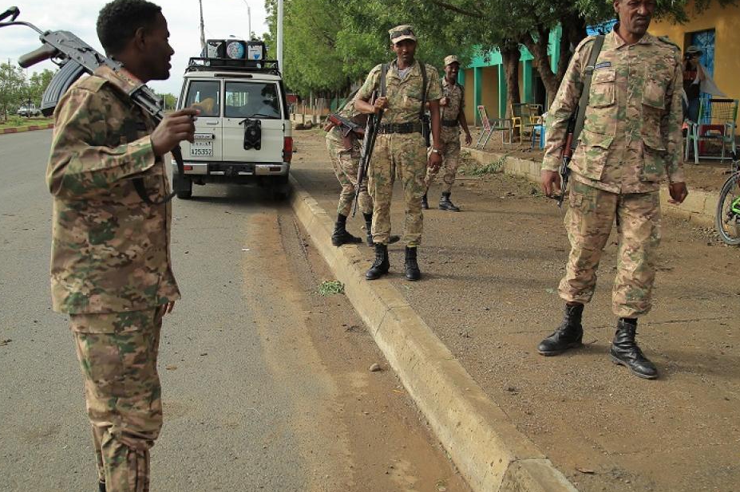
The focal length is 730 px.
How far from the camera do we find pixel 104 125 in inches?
87.5

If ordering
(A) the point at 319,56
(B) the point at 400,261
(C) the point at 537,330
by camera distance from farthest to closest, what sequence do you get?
(A) the point at 319,56
(B) the point at 400,261
(C) the point at 537,330

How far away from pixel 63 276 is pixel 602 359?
2.85 meters

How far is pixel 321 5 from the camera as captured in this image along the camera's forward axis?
28144mm

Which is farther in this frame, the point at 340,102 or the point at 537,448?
the point at 340,102

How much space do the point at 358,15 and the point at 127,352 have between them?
11129mm

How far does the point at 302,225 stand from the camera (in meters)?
9.58

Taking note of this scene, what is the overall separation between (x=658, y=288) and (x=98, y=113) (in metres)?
4.45

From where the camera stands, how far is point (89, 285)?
226 cm

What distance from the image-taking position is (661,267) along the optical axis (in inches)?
241

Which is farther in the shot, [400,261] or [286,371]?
[400,261]

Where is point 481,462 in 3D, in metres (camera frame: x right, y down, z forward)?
(0.46, 0.89, 3.04)

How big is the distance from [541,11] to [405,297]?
7774 millimetres

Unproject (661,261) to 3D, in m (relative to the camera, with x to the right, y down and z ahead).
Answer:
(2.49, 0.13, 6.32)

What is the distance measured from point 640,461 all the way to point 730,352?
1.50 meters

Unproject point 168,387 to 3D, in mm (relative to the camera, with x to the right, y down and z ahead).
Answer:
(-1089, 767, 3969)

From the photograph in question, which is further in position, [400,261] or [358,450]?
[400,261]

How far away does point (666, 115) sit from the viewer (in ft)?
12.6

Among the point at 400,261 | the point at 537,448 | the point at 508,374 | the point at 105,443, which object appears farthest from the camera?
the point at 400,261

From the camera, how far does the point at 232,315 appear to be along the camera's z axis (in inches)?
213

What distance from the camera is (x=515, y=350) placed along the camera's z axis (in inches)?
163

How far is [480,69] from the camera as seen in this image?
101ft

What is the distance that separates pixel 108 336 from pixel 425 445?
1698mm
